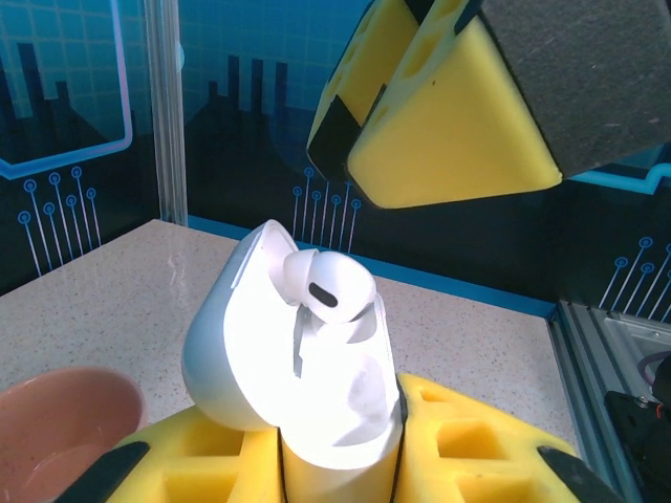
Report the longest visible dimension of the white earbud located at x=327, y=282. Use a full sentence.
At its longest, the white earbud located at x=327, y=282 measures roughly 2cm.
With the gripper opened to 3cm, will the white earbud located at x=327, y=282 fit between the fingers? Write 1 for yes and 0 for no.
1
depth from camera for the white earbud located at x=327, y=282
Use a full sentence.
The picture puts the white earbud located at x=327, y=282 at a depth of 8cm.
